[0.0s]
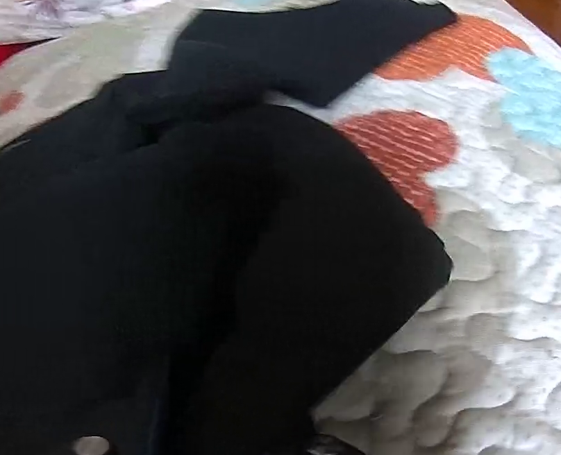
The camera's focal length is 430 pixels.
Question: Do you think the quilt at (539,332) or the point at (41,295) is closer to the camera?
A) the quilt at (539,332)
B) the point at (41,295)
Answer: A

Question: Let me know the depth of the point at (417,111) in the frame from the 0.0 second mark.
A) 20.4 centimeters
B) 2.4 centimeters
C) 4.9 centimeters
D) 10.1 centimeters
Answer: A

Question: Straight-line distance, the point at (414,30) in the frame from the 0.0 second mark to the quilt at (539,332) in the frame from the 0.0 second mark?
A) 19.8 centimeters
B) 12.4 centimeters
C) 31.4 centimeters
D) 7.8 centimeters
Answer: A

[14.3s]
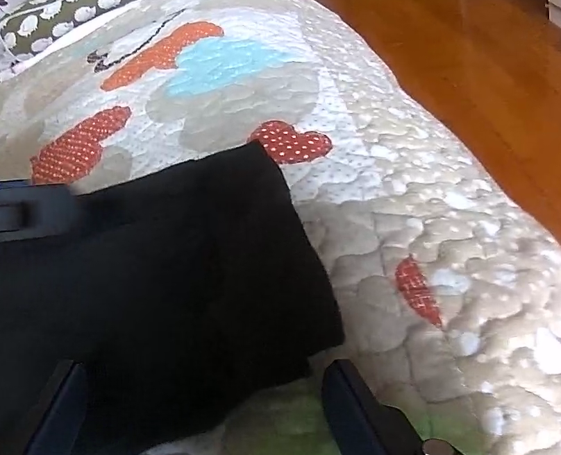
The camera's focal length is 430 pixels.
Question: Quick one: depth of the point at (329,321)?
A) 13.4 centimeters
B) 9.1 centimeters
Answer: A

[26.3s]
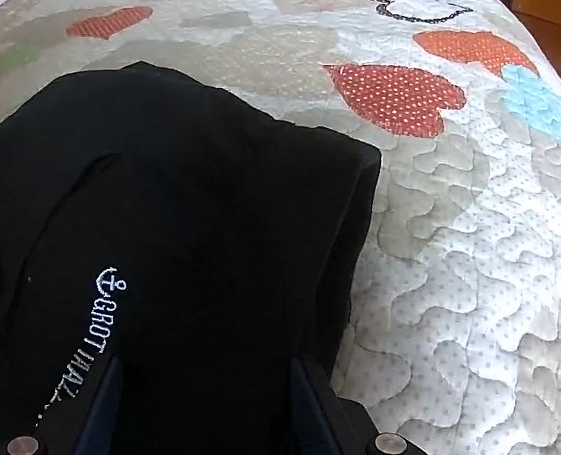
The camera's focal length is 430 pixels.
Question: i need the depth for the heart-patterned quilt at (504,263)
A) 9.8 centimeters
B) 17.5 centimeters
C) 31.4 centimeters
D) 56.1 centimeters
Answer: B

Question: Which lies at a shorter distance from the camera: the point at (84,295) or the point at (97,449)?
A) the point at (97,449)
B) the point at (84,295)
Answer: A

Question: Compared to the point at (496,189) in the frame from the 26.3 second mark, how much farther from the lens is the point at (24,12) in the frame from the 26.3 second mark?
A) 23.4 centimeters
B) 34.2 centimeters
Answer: A

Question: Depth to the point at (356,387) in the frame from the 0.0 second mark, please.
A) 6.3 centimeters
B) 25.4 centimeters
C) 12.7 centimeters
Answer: C

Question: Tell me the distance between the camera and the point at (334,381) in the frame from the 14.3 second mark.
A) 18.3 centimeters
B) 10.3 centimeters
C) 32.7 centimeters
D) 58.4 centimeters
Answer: B

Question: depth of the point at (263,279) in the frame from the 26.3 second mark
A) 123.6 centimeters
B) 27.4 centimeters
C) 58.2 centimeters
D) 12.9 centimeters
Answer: D

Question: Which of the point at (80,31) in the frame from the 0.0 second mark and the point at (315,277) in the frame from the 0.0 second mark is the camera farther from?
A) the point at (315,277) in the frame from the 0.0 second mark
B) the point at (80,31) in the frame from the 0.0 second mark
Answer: B

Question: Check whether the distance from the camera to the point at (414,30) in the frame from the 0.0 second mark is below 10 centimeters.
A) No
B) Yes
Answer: A

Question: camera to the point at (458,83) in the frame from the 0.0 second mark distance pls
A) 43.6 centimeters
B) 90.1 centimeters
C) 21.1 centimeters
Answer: C

